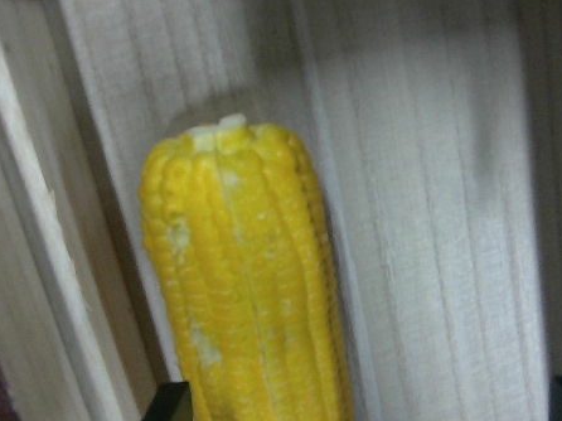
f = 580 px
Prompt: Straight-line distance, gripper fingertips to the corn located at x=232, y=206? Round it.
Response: around 6 cm

